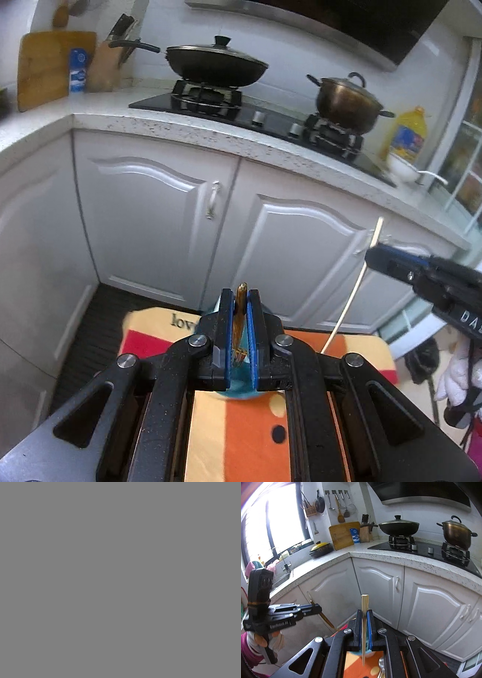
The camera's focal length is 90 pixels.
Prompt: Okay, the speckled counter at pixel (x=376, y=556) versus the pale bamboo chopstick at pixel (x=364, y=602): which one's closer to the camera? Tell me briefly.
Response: The pale bamboo chopstick, it seems.

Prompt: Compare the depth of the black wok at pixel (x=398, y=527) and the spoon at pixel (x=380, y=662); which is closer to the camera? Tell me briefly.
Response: the spoon

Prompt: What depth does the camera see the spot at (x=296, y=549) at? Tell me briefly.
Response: About 32.9 in.

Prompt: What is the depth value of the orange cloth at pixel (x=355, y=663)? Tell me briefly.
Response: About 11.4 in.

